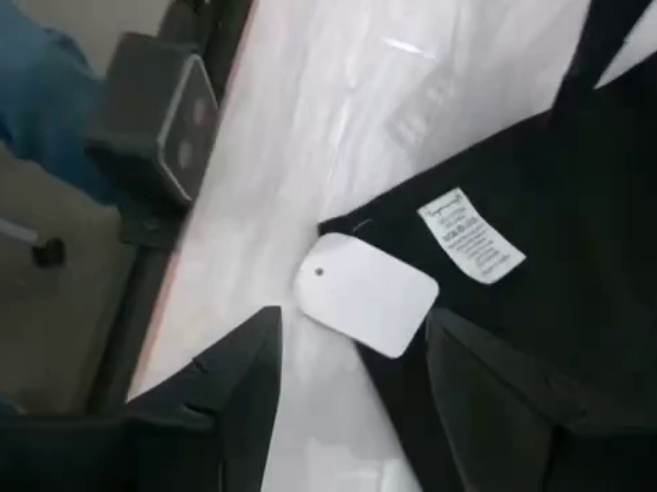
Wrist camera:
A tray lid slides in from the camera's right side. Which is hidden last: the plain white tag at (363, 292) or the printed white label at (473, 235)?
the plain white tag
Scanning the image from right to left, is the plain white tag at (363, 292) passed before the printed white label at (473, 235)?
no
